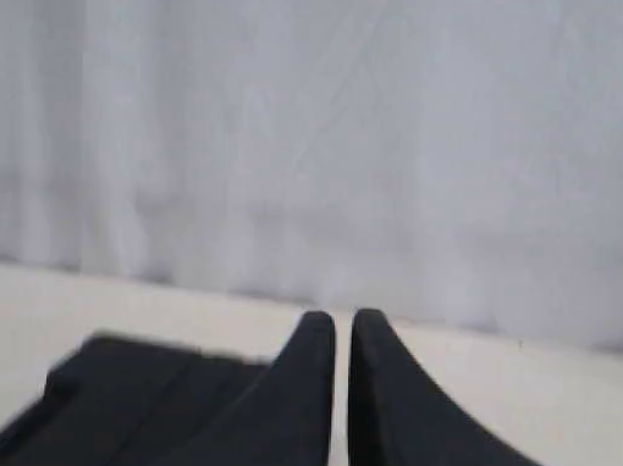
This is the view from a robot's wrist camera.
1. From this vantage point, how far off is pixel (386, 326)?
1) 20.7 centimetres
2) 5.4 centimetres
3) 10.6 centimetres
3
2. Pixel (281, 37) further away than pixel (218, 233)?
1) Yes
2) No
2
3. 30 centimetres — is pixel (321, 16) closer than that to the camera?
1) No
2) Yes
1
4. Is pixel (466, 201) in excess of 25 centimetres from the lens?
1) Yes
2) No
1
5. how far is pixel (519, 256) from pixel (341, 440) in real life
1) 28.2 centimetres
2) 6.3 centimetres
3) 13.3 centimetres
1
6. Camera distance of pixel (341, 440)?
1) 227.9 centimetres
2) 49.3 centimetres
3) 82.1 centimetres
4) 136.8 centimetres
2
